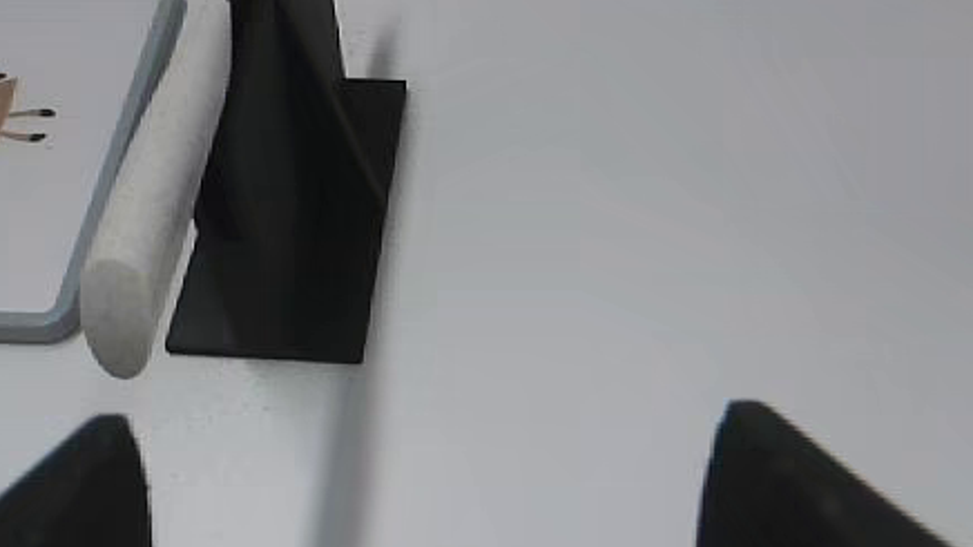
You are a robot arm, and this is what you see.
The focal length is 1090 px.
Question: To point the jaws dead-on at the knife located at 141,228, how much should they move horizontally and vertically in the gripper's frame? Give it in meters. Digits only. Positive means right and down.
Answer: (-0.070, 0.033)

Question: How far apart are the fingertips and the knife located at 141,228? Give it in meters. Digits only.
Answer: 0.177

